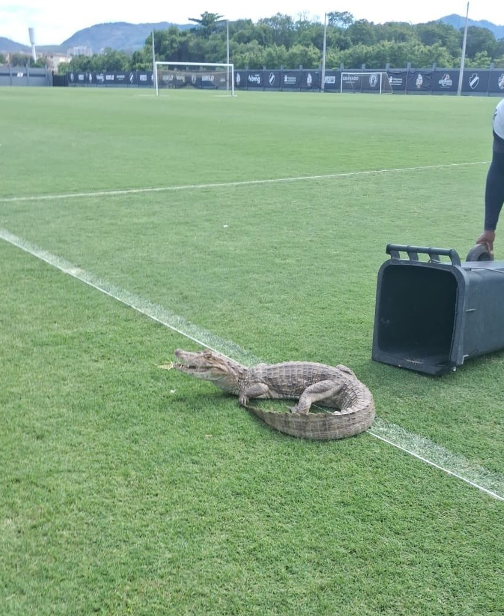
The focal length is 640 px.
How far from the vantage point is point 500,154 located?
5309 millimetres

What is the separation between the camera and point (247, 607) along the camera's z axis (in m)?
2.14

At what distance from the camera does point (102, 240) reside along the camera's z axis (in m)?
6.76

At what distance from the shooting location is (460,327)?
145 inches

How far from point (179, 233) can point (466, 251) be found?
3053 millimetres

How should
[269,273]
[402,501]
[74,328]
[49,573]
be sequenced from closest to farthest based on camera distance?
1. [49,573]
2. [402,501]
3. [74,328]
4. [269,273]

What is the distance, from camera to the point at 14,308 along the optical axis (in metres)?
4.81

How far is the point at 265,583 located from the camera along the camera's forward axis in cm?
224

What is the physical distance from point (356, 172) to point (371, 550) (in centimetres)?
981

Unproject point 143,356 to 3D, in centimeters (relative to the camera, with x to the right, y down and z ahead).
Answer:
(-68, 30, 403)

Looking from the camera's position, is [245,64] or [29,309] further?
[245,64]

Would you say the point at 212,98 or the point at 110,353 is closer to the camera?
the point at 110,353

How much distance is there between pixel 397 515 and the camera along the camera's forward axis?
8.54 feet

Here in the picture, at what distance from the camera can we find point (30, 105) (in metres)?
30.6

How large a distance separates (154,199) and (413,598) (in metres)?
7.42

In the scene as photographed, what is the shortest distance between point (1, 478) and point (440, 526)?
1.86 m

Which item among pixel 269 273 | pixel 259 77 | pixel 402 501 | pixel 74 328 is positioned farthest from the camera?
pixel 259 77

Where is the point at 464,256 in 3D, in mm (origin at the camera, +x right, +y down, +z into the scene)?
(2089, -501, 6280)

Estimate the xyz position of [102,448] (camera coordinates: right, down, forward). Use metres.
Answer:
(-0.71, 0.66, 3.04)

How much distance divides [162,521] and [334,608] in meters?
0.76

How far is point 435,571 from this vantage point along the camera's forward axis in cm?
231

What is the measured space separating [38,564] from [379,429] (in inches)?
68.0

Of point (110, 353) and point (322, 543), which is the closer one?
point (322, 543)
